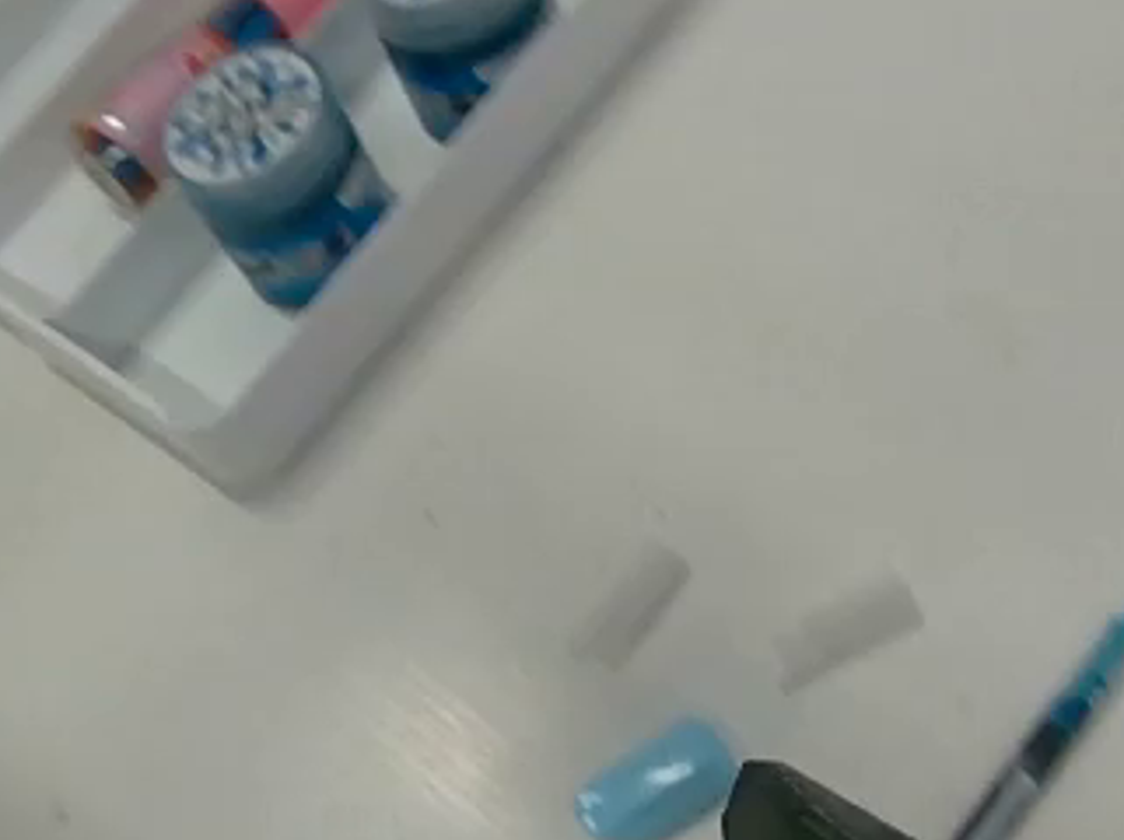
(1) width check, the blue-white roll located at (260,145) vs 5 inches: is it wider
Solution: nope
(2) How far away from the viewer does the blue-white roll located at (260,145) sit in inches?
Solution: 18.1 inches, roughly.
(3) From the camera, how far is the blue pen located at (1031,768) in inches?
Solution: The camera is 14.0 inches from the blue pen located at (1031,768).
